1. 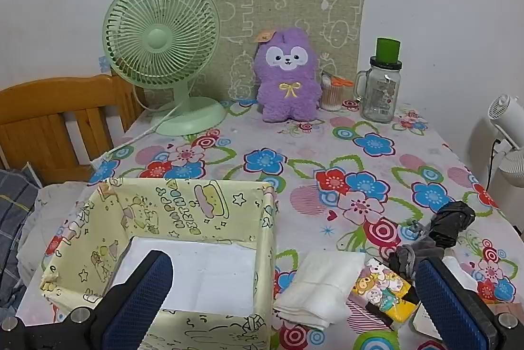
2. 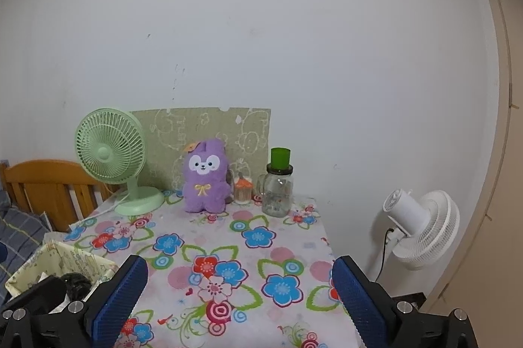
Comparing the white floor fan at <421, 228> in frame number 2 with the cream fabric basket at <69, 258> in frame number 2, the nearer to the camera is the cream fabric basket.
